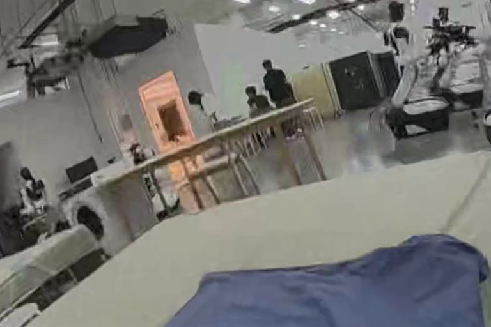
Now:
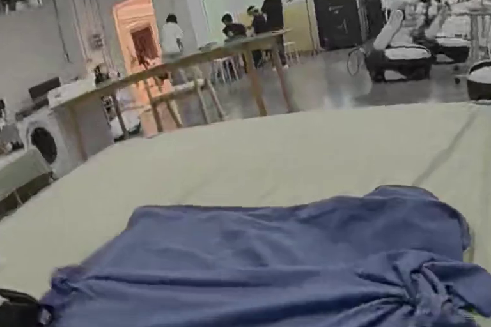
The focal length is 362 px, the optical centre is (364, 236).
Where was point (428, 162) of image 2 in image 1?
[451, 211]
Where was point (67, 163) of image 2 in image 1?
[115, 239]
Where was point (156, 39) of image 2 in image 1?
[184, 115]
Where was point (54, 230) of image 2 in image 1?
[124, 298]
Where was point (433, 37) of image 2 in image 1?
[448, 86]
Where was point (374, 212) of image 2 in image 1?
[407, 256]
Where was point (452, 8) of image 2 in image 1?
[461, 56]
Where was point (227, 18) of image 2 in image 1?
[250, 91]
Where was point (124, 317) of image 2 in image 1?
out of view
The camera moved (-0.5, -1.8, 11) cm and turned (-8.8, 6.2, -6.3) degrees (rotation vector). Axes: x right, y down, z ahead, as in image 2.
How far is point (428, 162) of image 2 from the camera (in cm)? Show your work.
In image 1: (451, 211)
Lens distortion: small
Corrected for the turn = (451, 211) rotated by (8.8, -6.2, 6.3) degrees = (417, 163)
Disparity in x = 417 - 428 = -11 px
Pixels from centre = 417 - 364 = 53 px
Depth = (focal length × move right - pixels from centre × move ahead) / disparity = (362 × (-0.5) - 53 × 11) / (-11) = (-181 - 583) / (-11) = -764 / (-11) = 69.5 cm
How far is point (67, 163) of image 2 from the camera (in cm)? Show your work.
In image 1: (115, 239)
Lens distortion: too large to triangulate
Depth ≈ 219.2 cm
